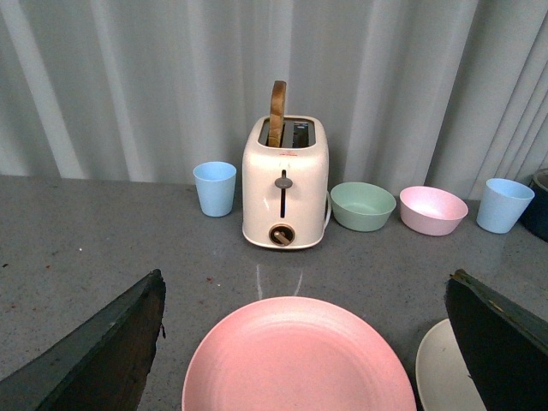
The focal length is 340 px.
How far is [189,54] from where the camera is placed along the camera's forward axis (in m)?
0.598

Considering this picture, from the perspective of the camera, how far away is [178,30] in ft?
1.933

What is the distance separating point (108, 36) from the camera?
584 mm

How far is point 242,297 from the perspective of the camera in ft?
1.574

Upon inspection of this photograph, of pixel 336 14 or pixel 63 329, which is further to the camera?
pixel 336 14

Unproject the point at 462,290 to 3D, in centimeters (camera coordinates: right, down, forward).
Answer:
(5.1, 2.2, 9.1)

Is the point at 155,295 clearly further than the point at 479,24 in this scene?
No

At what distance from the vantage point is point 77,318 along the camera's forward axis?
434mm

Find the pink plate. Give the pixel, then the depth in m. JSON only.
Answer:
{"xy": [295, 360], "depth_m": 0.395}

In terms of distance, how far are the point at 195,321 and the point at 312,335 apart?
0.495ft

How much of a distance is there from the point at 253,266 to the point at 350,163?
1.043ft

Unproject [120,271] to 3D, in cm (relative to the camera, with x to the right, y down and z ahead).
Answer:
(-23.2, 9.1, 51.4)

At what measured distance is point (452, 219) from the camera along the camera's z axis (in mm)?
592

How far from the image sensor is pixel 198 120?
0.666 metres

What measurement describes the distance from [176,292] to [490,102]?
2.051 ft

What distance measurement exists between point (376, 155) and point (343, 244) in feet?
0.800

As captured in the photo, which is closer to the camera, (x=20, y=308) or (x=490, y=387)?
(x=490, y=387)

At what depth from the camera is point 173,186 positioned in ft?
2.482
